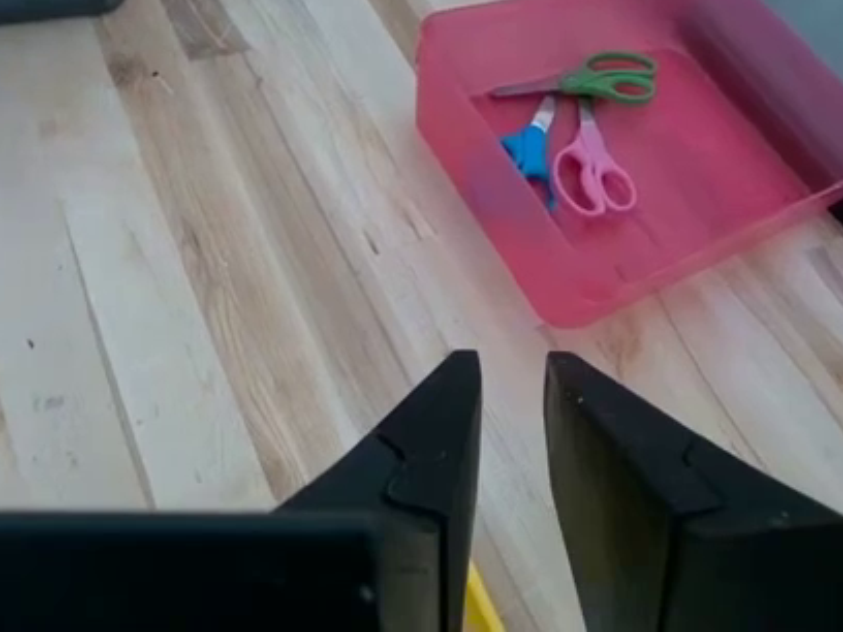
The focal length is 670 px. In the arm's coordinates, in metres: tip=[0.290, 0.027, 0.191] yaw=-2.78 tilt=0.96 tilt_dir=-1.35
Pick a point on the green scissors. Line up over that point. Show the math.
Green scissors: pixel (585, 83)
Where the gripper would land: (373, 579)
Error right in the image ~ 0.120 m
Error up in the image ~ 0.309 m
Image right, in the arm's axes = (cos(yaw), sin(yaw)) = (cos(-2.78), sin(-2.78)) = (-0.935, -0.354)
Image up, in the arm's axes = (-sin(yaw), cos(yaw)) = (0.354, -0.935)
Move = error right * image right + error up * image up = 0.120 * (-0.935, -0.354) + 0.309 * (0.354, -0.935) = (-0.003, -0.331) m
New position = tip + move = (0.290, 0.027) + (-0.003, -0.331) = (0.287, -0.304) m
Distance to move = sqrt((-0.003)**2 + (-0.331)**2) = 0.331 m
Lined up to begin with (within 0.02 m)? 0.331 >= 0.02, so no
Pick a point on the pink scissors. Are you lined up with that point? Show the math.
Pink scissors: pixel (591, 178)
Where the gripper would land: (373, 579)
Error right in the image ~ 0.116 m
Error up in the image ~ 0.227 m
Image right, in the arm's axes = (cos(yaw), sin(yaw)) = (cos(-2.78), sin(-2.78)) = (-0.935, -0.354)
Image up, in the arm's axes = (-sin(yaw), cos(yaw)) = (0.354, -0.935)
Move = error right * image right + error up * image up = 0.116 * (-0.935, -0.354) + 0.227 * (0.354, -0.935) = (-0.028, -0.253) m
New position = tip + move = (0.290, 0.027) + (-0.028, -0.253) = (0.262, -0.226) m
Distance to move = sqrt((-0.028)**2 + (-0.253)**2) = 0.255 m
Lined up (within 0.02 m)? 0.255 >= 0.02, so no
